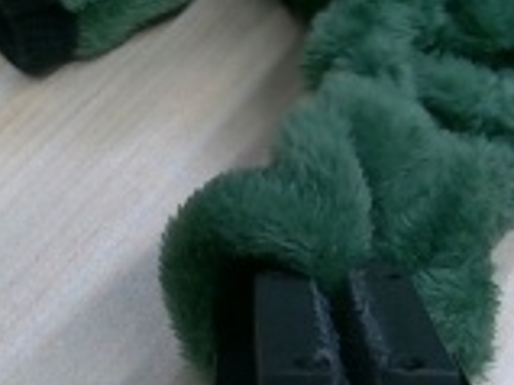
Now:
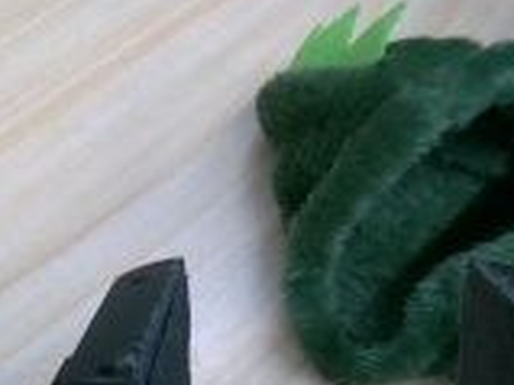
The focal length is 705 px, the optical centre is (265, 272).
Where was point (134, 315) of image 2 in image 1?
on the gripper
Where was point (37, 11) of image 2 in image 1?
out of view
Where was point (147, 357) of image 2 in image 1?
on the gripper
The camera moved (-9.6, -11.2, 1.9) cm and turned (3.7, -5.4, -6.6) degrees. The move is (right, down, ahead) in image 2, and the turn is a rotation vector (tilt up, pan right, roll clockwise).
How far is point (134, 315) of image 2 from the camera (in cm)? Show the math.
Match in image 1: it moves with the camera, so can't triangulate
Estimated depth ≈ 8.5 cm
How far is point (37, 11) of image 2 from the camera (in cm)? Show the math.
Match in image 1: out of view, so can't triangulate
Estimated depth ≈ 21.1 cm
